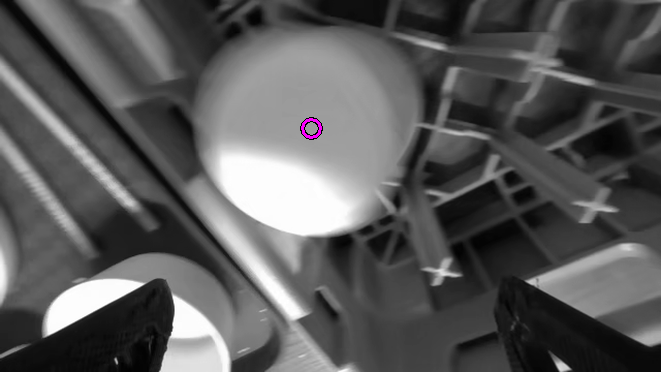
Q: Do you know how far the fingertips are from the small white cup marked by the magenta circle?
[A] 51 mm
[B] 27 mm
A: A
